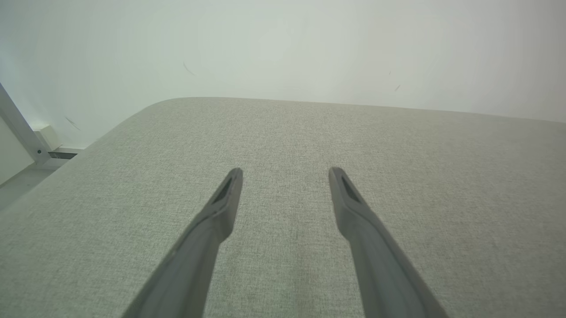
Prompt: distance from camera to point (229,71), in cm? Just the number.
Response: 59.0

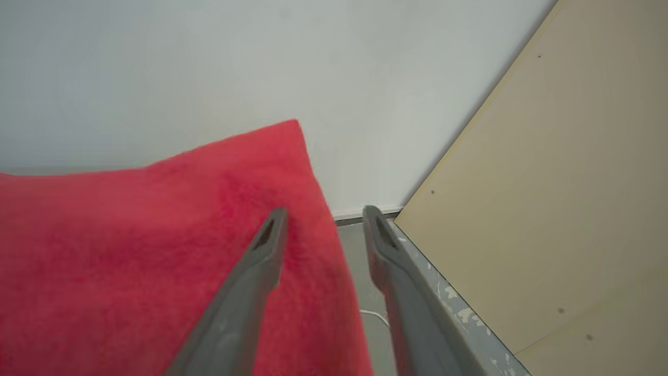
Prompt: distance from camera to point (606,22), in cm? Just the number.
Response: 41.1

